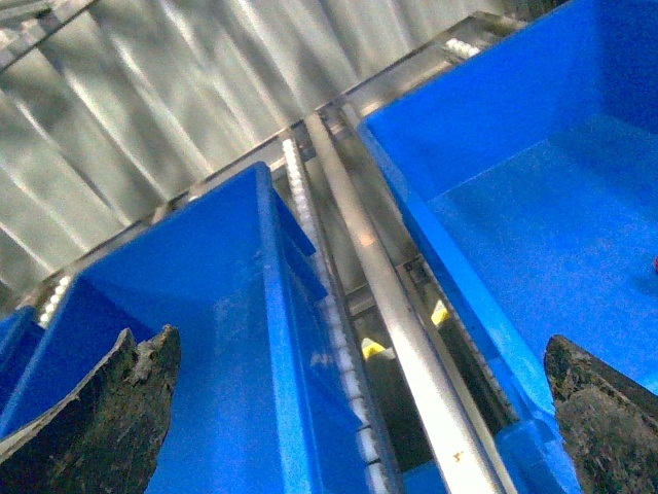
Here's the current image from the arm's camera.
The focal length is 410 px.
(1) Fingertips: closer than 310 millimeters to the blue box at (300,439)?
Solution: yep
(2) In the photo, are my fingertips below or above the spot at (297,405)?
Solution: above
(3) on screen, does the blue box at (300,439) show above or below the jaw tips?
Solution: below
